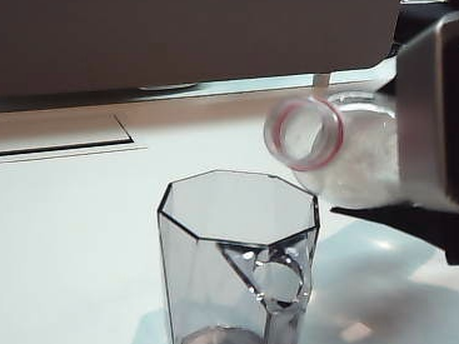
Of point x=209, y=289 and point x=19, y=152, point x=19, y=152 is lower.
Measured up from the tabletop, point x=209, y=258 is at 4 inches.
